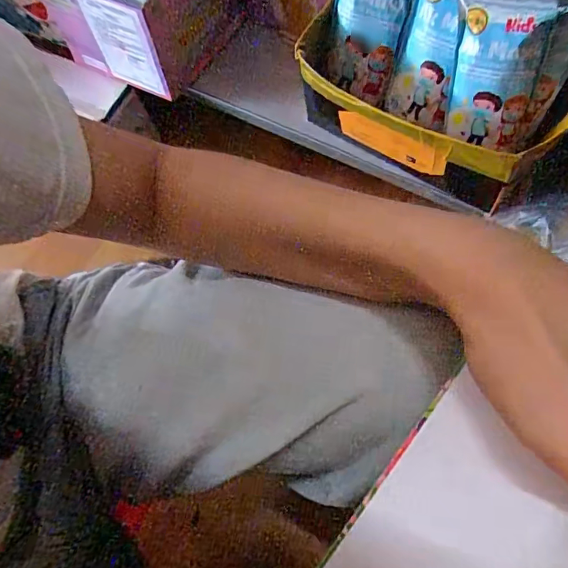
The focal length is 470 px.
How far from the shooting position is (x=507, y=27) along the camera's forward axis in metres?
0.41

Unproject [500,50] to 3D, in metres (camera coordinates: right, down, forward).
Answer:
(0.213, -0.229, 0.428)

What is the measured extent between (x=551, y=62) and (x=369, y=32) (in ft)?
0.65

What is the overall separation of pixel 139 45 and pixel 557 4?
45.9 centimetres

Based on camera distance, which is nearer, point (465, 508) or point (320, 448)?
point (465, 508)

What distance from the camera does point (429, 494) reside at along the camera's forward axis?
16.8cm

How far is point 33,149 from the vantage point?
0.22m

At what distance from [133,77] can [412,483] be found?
2.043ft

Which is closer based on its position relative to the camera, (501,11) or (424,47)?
(501,11)

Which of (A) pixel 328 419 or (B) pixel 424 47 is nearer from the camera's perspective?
(A) pixel 328 419

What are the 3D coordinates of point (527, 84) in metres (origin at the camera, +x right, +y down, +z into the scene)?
(0.249, -0.203, 0.445)

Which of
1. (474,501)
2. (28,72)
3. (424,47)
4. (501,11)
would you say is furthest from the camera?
(424,47)

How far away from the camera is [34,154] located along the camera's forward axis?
22.0 centimetres

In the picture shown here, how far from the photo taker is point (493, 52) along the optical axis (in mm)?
432

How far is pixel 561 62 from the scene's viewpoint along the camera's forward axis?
16.87 inches

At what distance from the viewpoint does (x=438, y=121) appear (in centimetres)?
52.1

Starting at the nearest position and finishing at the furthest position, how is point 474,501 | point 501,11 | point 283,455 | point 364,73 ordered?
point 474,501 → point 283,455 → point 501,11 → point 364,73

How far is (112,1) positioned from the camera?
0.51 m

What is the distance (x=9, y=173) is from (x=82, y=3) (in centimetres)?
44.5

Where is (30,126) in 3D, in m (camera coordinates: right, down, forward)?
(-0.114, -0.072, 0.218)

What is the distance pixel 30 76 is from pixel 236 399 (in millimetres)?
189

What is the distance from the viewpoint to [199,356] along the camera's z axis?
28.2 cm

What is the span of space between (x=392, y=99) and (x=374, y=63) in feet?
0.15
